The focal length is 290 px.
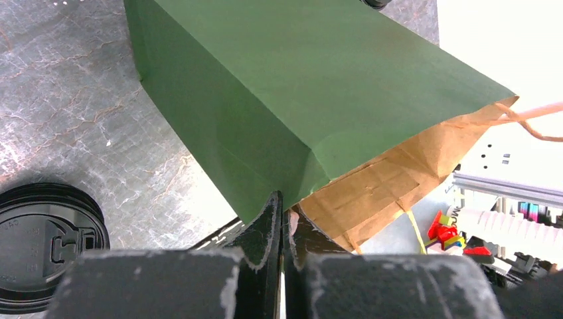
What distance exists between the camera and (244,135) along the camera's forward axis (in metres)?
0.14

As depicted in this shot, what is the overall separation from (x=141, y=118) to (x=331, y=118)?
10.40 inches

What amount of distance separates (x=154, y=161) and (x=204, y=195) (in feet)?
0.26

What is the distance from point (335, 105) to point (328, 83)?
0.65 inches

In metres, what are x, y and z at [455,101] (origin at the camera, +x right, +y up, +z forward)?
(0.086, 0.030, 0.145)

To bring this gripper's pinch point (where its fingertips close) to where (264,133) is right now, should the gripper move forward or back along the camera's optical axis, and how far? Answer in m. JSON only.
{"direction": "back", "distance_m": 0.022}

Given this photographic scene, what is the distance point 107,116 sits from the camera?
29.3 centimetres

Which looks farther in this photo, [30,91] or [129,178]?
[129,178]

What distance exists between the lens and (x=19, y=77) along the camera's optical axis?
248 millimetres

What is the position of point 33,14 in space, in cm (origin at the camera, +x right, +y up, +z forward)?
(-22.0, 12.7, 24.8)

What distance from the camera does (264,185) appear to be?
0.14 m

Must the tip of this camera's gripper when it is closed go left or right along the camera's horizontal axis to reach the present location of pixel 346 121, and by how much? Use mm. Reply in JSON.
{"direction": "right", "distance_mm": 27}

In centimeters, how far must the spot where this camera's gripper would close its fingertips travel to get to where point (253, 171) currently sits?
2.0

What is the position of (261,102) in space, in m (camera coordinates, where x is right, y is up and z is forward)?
(-0.010, 0.024, 0.121)

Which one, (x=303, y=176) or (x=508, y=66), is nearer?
(x=303, y=176)

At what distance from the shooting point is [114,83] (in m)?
0.29

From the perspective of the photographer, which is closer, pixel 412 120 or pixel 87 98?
pixel 412 120

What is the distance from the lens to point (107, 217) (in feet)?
1.01

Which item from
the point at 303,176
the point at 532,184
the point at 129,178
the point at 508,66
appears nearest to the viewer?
the point at 303,176

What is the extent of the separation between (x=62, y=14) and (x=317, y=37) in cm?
24.8

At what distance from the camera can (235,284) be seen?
0.112ft

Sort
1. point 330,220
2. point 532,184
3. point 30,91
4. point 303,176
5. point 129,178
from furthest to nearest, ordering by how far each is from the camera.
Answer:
point 532,184, point 129,178, point 30,91, point 330,220, point 303,176

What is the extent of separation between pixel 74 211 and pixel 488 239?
92.2 cm

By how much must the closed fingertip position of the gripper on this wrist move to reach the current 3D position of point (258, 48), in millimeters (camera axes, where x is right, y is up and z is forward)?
(-13, 77, 1)

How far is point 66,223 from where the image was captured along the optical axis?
23.5 centimetres

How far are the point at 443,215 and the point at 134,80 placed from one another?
85.7 centimetres

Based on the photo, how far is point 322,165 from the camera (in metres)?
0.10
